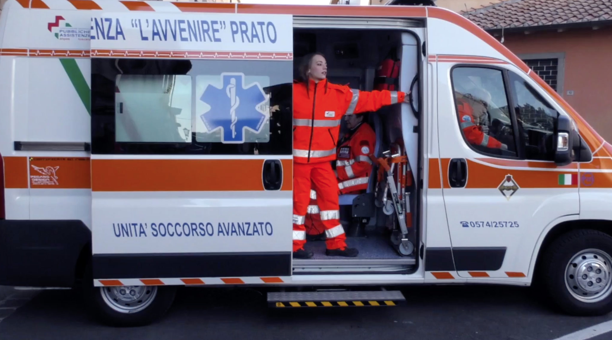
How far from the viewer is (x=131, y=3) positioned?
457 cm

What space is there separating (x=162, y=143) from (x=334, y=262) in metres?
1.65

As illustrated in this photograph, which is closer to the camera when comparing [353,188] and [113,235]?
[113,235]

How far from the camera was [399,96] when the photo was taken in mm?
5038

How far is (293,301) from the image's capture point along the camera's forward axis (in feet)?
15.3

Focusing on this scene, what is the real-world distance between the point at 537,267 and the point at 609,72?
35.8ft

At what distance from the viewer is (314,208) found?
575 centimetres

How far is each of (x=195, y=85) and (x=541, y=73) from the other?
12742mm

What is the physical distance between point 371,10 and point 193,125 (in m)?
1.61

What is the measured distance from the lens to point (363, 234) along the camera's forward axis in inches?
243

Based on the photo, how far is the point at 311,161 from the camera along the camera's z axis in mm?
5121

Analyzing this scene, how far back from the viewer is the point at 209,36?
4.52 m

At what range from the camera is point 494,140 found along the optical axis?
4.86m

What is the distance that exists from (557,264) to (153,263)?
313 cm

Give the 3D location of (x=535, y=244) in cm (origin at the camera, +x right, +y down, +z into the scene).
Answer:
(179, 58, 481)

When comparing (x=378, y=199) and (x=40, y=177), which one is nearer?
(x=40, y=177)

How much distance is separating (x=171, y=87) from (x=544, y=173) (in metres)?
2.92

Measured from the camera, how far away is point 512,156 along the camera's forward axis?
4.82 metres

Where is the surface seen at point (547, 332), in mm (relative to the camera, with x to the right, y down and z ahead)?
(1863, 1248, 4752)

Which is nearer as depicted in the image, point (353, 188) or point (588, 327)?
point (588, 327)

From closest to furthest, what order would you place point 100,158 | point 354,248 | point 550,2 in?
1. point 100,158
2. point 354,248
3. point 550,2

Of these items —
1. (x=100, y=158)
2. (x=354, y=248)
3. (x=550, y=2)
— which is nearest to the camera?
(x=100, y=158)

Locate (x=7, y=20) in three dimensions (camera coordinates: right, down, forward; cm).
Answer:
(-213, -107, 446)
